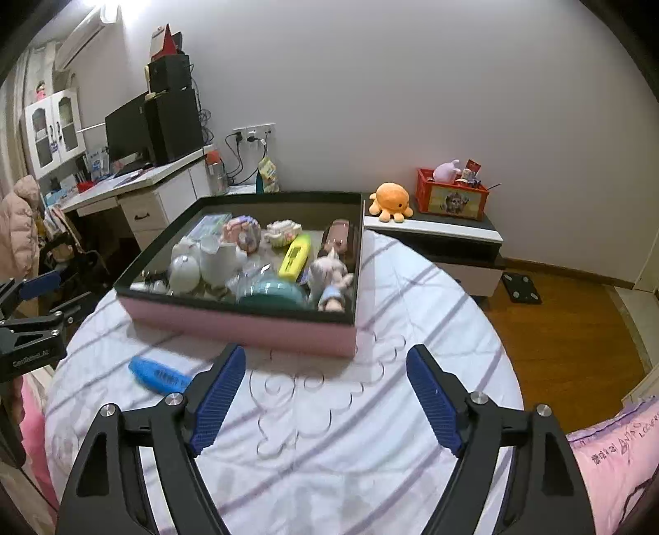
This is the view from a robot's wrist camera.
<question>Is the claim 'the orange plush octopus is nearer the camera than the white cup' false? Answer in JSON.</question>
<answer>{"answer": "yes"}</answer>
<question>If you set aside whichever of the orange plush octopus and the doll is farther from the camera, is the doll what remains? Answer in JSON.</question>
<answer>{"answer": "yes"}</answer>
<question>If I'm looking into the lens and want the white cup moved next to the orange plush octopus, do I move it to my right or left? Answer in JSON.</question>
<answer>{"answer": "left"}</answer>
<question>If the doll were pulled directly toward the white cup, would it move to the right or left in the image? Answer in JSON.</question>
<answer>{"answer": "left"}</answer>
